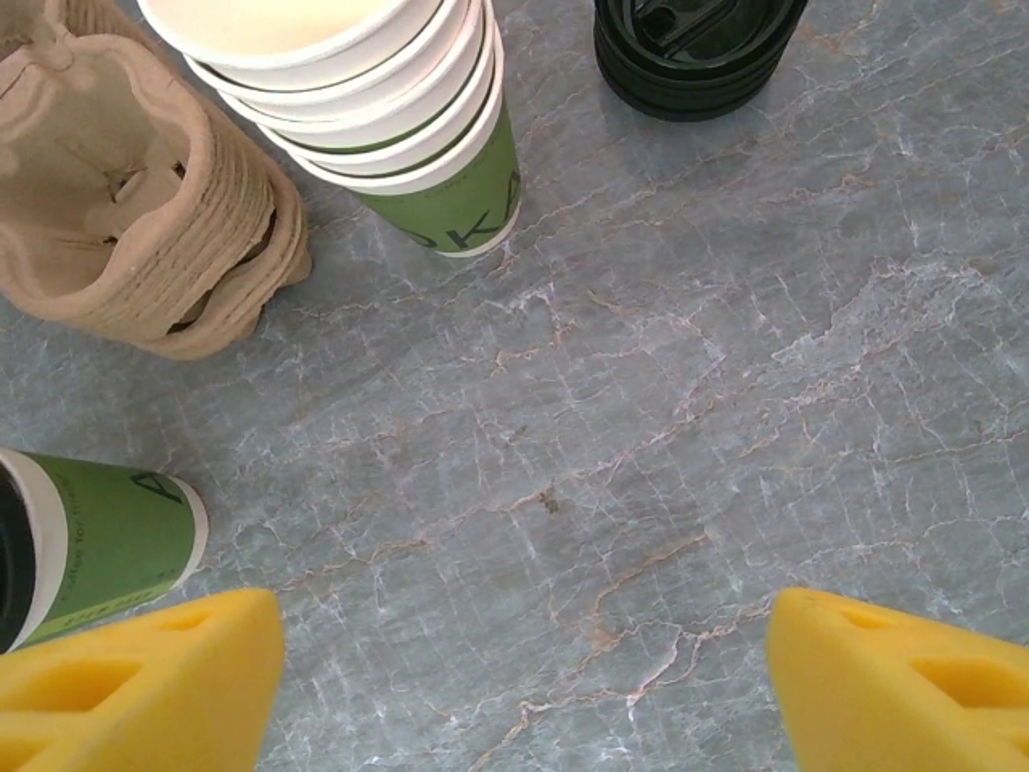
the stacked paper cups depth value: 180 mm
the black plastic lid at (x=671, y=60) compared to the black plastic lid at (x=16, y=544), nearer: The black plastic lid at (x=16, y=544)
